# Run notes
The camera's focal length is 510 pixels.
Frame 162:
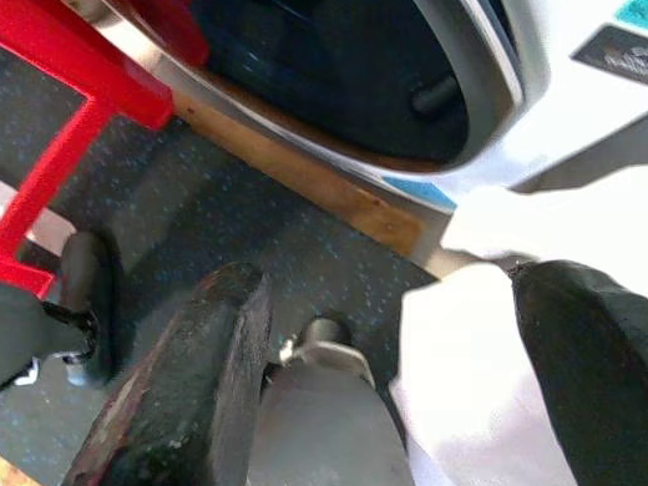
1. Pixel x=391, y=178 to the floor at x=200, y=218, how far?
About 25.0 centimetres.
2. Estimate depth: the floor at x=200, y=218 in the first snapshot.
About 64.4 centimetres.
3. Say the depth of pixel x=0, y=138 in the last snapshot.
About 64.1 centimetres.
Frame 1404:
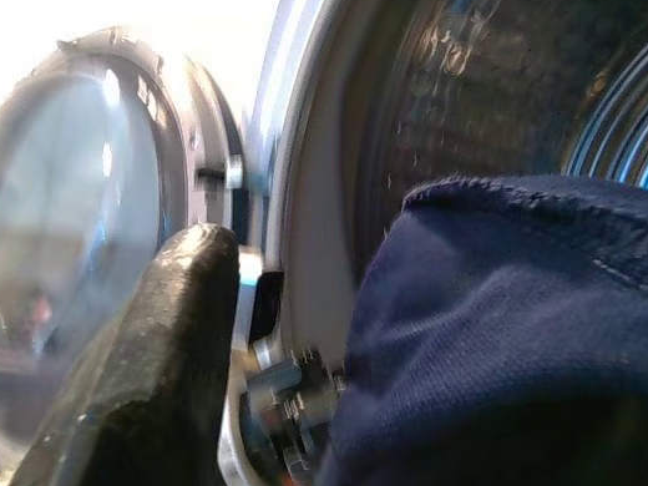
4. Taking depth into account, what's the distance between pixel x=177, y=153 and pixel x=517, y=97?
About 36.6 centimetres.
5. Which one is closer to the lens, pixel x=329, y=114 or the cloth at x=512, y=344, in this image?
The cloth at x=512, y=344.
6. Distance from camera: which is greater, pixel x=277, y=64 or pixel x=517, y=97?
Pixel x=517, y=97.
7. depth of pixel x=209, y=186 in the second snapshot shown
About 36.4 centimetres.
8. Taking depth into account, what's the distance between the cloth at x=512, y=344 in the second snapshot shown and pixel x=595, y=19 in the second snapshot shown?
About 54.3 centimetres.
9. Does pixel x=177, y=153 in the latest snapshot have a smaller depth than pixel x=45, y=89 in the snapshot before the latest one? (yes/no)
Yes.
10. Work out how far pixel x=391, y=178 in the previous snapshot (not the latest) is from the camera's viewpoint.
About 60.5 centimetres.
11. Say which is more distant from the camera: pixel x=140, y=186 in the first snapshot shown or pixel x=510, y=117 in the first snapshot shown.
Pixel x=140, y=186 in the first snapshot shown.
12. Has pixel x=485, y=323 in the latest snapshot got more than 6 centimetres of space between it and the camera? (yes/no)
Yes.
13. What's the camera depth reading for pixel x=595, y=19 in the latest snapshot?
About 49.4 centimetres.
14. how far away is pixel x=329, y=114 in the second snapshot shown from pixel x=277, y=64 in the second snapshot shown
About 5.2 centimetres.
